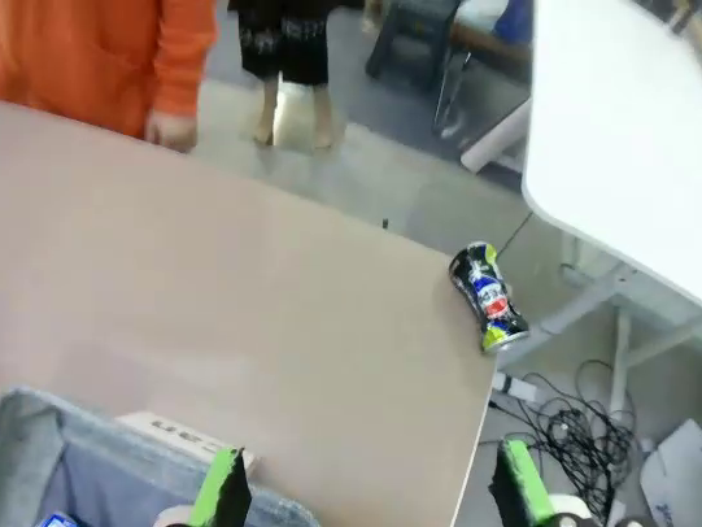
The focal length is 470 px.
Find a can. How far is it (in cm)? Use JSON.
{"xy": [475, 275], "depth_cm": 47.3}
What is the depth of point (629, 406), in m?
1.52
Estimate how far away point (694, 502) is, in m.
1.30
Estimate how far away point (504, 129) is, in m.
1.59
